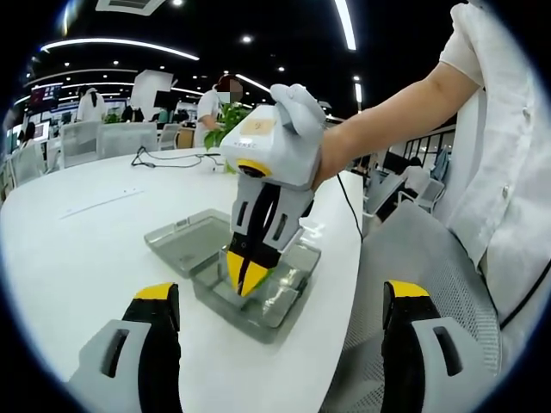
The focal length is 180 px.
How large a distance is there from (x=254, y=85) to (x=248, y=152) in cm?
577.3

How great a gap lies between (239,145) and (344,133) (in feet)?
0.43

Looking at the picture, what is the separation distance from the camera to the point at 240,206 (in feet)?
0.62

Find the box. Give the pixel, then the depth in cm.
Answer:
(274, 312), 16.1 cm

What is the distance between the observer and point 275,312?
16.1cm

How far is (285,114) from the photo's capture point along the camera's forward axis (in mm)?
120

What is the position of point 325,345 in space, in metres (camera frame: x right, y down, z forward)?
(0.054, 0.167, 0.163)

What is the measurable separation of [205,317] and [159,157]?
0.93m

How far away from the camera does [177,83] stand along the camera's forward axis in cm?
392.1

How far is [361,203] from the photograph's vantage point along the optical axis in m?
0.76

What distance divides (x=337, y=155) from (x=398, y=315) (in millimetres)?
164

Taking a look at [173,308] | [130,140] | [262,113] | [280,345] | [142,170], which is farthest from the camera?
[130,140]

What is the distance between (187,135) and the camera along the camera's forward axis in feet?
12.83

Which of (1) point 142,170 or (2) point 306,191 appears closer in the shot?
(2) point 306,191

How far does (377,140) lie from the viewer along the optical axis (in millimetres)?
194

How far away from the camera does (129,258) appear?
0.20 m

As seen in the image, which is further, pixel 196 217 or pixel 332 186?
pixel 332 186

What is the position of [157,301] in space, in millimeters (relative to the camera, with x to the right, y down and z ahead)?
(-60, 47, 64)
